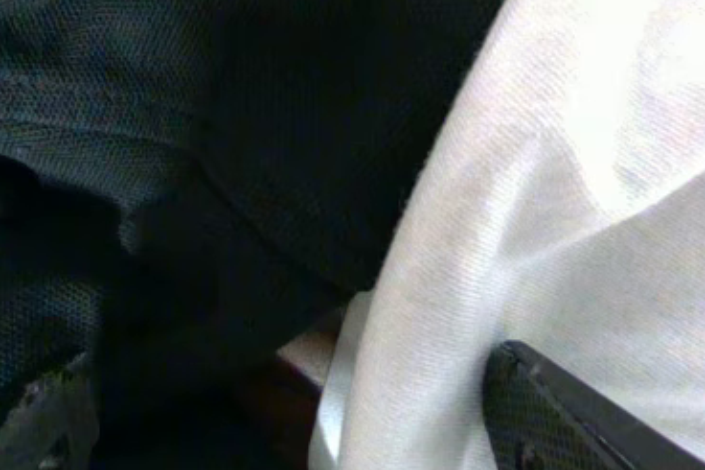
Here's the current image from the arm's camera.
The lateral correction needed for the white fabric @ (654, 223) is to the right.
